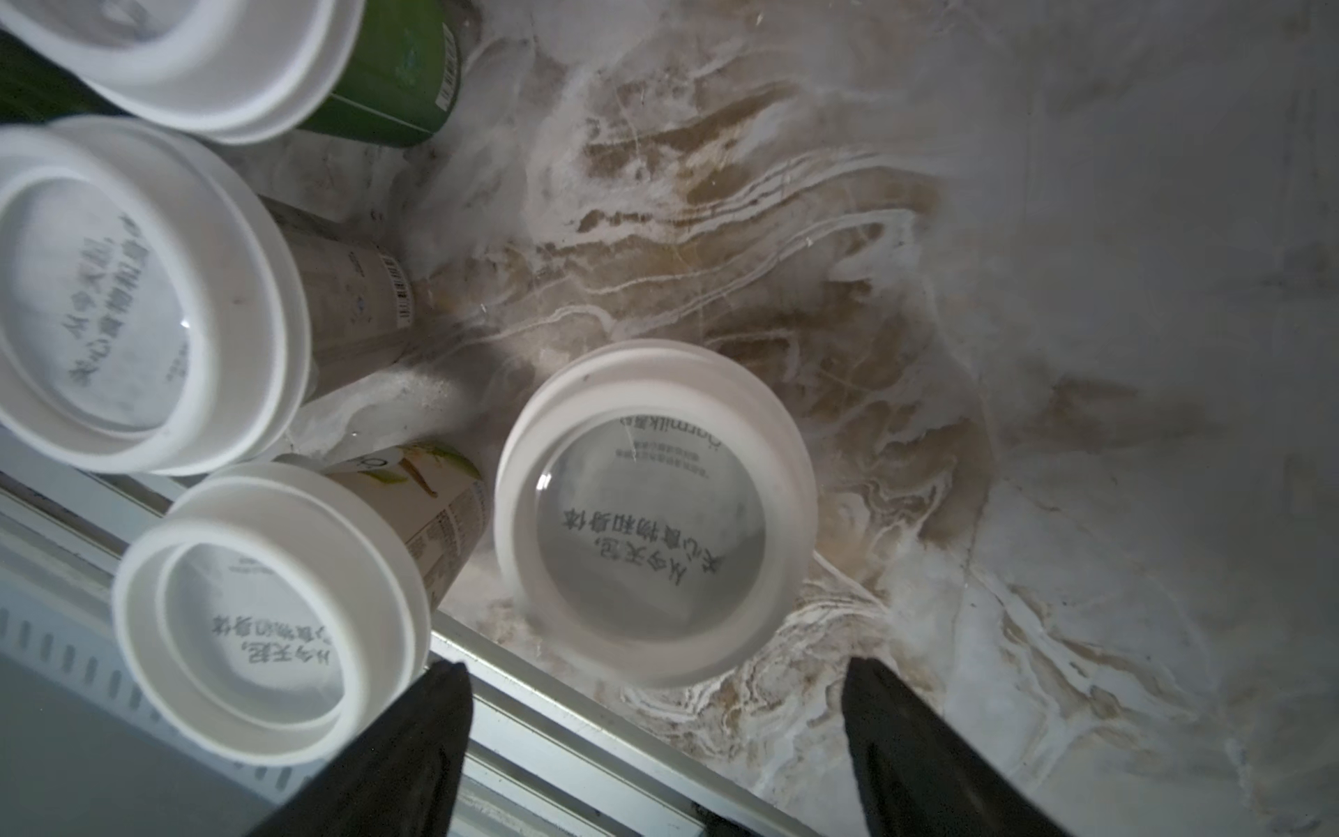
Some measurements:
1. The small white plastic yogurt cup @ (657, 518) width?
6.6 cm
